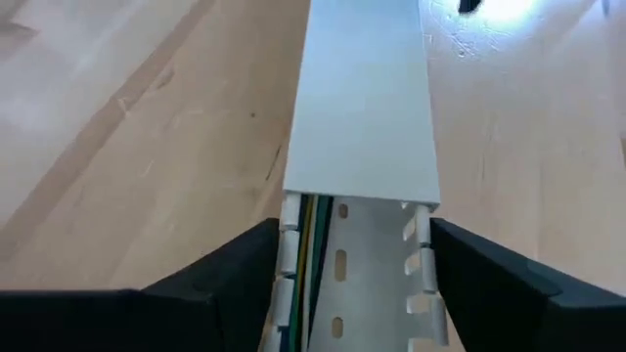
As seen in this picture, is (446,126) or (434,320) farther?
(446,126)

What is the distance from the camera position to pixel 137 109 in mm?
173

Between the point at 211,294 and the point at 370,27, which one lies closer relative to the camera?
the point at 211,294

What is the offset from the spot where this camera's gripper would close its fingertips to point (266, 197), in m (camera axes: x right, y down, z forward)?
(-0.034, -0.010, 0.043)

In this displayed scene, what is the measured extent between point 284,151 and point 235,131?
0.029 m

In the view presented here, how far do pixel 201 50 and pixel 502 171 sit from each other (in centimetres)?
18.7

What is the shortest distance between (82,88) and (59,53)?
0.117ft

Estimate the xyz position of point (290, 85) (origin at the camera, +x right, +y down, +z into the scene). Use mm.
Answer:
(-14, -55, 185)

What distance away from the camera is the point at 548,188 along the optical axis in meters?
0.160

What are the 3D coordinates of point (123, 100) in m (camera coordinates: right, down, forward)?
(-0.107, -0.044, 0.175)

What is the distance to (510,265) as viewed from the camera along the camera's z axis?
6.8 centimetres

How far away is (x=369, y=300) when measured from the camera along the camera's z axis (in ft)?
0.422

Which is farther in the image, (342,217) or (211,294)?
(342,217)

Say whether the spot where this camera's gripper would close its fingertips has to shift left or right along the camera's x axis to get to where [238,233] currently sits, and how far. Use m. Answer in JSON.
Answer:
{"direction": "left", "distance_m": 0.045}

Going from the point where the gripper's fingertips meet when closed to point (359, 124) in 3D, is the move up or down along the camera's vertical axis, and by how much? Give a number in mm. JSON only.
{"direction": "up", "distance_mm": 38}

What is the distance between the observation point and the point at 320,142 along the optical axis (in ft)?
0.348

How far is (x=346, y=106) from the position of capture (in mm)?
113

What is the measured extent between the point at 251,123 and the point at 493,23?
0.183m

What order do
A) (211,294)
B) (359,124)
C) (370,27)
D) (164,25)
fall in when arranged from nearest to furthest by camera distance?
(211,294) → (359,124) → (370,27) → (164,25)

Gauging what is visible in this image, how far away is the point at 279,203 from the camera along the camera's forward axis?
0.151m

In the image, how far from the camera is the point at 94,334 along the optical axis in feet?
0.120

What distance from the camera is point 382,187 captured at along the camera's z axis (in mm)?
99

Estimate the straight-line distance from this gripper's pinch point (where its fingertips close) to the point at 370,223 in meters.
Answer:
0.039

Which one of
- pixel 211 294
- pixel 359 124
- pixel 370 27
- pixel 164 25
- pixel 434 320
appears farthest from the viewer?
pixel 164 25

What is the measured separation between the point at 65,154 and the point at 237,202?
0.305ft

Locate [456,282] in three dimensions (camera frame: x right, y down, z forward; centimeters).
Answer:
(3.7, 2.7, 8.2)

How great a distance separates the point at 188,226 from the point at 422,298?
0.104 m
